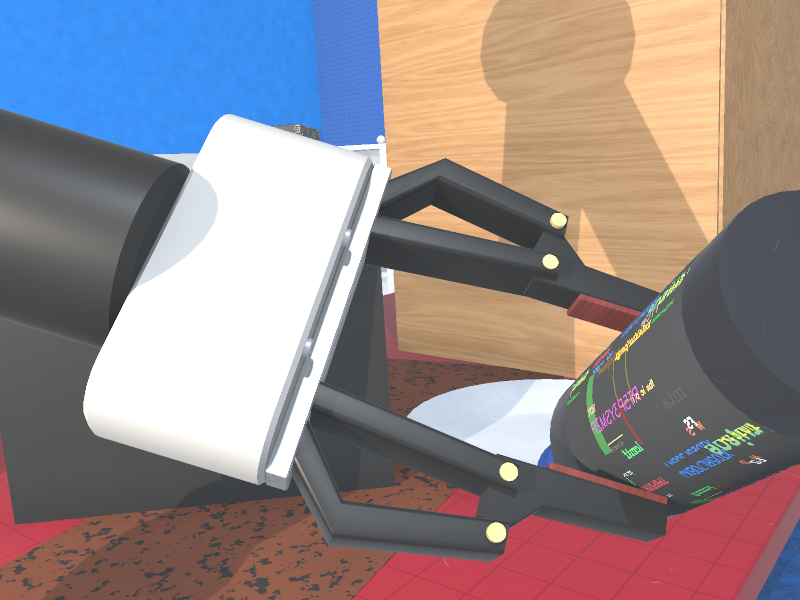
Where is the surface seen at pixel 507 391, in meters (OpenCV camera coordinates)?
(0.113, 0.096, 0.800)

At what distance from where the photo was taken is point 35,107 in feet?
11.99

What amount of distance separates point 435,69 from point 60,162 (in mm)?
816

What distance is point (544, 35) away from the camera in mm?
845

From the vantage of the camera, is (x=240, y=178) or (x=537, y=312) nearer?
(x=240, y=178)

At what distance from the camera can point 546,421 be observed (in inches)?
29.26

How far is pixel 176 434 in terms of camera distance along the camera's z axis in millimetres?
177

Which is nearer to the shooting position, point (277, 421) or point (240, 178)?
point (277, 421)

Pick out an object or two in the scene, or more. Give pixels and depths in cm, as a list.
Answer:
- bottle (699, 373): 15.2 cm

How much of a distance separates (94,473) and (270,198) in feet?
1.55

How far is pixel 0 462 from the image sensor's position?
734 millimetres

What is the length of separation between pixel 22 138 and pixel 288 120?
4568 millimetres

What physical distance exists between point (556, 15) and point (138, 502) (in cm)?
64.7

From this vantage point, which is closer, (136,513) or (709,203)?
(136,513)

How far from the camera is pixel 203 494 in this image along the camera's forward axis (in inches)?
23.96

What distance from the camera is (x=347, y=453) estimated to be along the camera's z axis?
2.019 feet

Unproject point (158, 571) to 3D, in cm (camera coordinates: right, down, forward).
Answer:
(-16.3, 18.3, 51.2)

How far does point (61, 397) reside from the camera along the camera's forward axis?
583mm
